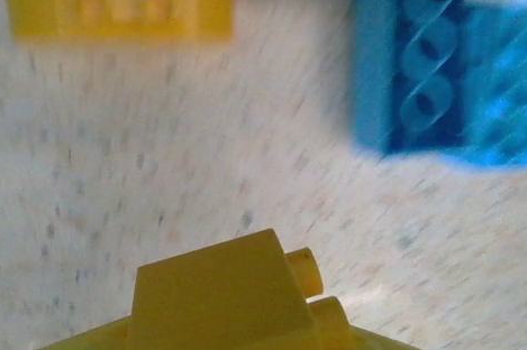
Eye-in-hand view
Of the gripper's left or right sides in the wrist camera view, which one lacks the blue lego at 459,77? left
Would turning the camera right swing it away from or toward the blue lego at 459,77? toward
